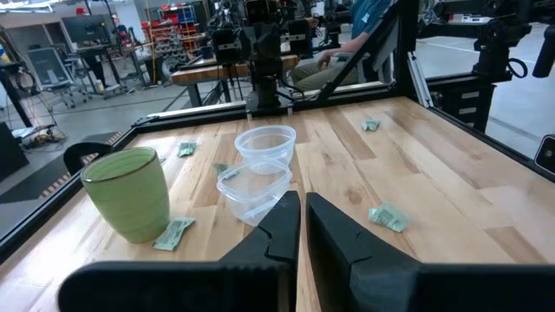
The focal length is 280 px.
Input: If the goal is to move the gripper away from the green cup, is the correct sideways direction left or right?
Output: right
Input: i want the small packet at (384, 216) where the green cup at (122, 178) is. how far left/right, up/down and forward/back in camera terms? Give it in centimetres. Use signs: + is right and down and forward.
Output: -31.4, -5.0, -3.1
